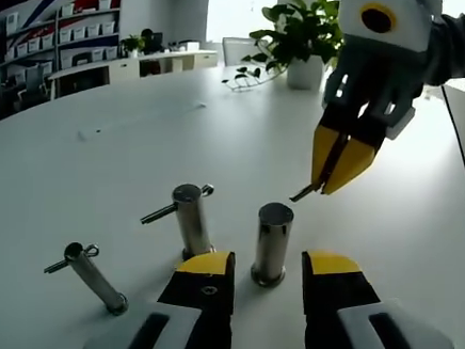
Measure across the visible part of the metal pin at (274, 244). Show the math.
Physical size ≈ 1.7 cm
Edges: (257, 242), (286, 247)
Apparent size = √((286 − 257)² + (247 − 242)²) = 29 px
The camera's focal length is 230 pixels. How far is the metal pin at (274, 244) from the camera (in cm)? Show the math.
Depth = focal length × physical size / apparent size = 230 × 1.7 / 29 = 13.5 cm
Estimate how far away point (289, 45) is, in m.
0.698
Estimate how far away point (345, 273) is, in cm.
8.3
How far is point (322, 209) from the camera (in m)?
0.227
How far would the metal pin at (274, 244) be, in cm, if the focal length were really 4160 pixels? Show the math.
Depth = focal length × physical size / apparent size = 4160 × 1.7 / 29 = 243.9 cm
